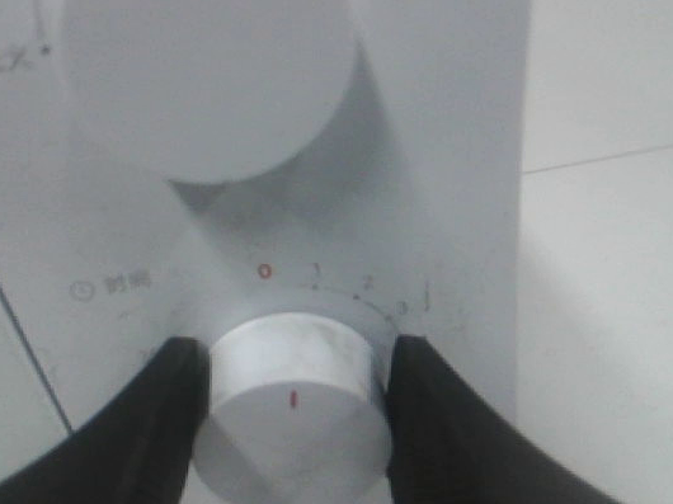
the red zero at [263, 272] left-right offset from the fingertips (cm; positive means right): -0.5
the red zero at [263, 272] vert. offset from the gripper axis, wrist cam (cm; use signs: + is up): 2.4
